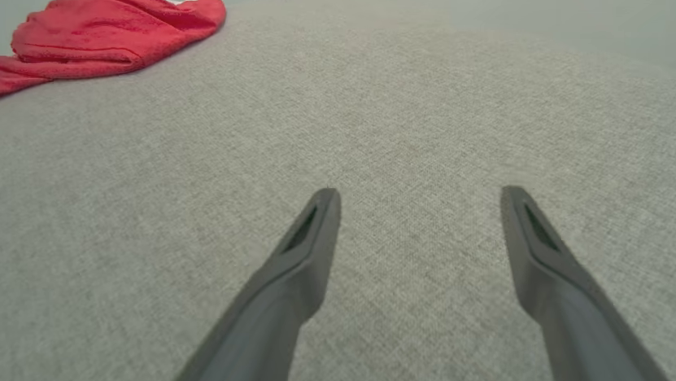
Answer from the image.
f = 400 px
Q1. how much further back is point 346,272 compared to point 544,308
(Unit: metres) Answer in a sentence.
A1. Point 346,272 sits 0.066 m further back.

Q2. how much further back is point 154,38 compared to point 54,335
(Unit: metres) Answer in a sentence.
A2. Point 154,38 sits 0.187 m further back.

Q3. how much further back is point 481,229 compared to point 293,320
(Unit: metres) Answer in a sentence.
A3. Point 481,229 sits 0.060 m further back.

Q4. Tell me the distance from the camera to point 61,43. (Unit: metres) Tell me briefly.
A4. Maybe 0.348 m.

